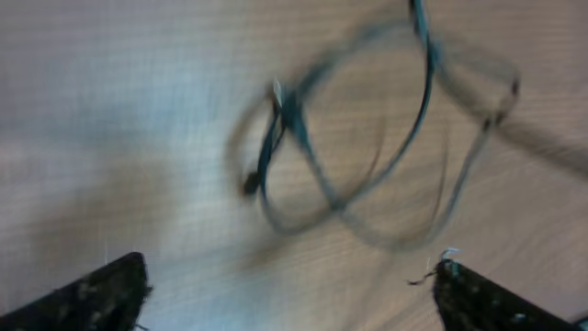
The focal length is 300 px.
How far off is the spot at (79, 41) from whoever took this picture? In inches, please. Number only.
6.0

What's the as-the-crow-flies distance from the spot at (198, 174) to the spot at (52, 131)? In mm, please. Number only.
74

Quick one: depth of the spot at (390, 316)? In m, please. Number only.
0.242

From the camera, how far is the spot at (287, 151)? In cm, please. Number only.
20.4

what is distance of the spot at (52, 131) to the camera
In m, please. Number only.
0.148

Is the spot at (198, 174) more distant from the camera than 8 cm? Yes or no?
yes

